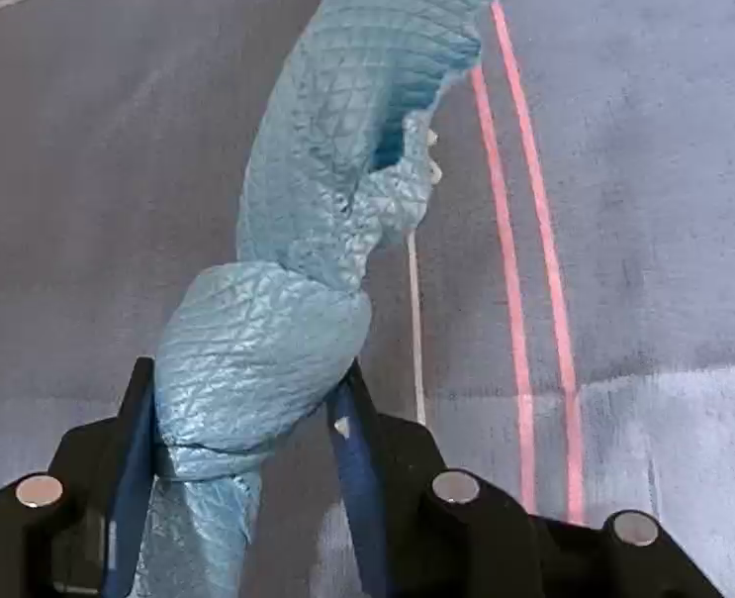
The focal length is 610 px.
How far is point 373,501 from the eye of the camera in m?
0.084

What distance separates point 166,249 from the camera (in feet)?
0.654

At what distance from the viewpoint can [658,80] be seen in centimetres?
20.5

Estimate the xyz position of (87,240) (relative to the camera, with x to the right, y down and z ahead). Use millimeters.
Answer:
(-101, -20, 203)

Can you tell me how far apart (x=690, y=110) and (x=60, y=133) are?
25.2 centimetres

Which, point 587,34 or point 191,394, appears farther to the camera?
point 587,34

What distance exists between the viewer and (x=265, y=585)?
16.1cm

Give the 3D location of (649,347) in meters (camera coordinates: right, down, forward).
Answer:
(0.087, 0.017, 0.173)

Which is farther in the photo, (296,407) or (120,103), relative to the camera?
(120,103)

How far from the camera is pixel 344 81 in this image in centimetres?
9.9

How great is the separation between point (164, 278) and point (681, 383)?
0.556ft

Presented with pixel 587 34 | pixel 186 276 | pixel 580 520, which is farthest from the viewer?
pixel 587 34

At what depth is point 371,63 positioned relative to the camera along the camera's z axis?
0.099 meters

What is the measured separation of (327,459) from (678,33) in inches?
8.31

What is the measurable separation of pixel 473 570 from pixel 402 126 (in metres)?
0.072

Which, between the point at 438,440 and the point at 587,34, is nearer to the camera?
the point at 438,440

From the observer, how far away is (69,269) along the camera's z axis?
199mm

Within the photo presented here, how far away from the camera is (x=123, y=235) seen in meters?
0.202

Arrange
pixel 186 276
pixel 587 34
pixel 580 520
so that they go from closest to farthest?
pixel 580 520
pixel 186 276
pixel 587 34

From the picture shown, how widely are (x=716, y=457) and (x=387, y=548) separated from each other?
0.135 m

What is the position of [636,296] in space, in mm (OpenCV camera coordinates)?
(86, 1, 180)

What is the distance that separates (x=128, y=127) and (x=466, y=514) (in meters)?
0.202

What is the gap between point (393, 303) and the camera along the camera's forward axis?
0.186 meters
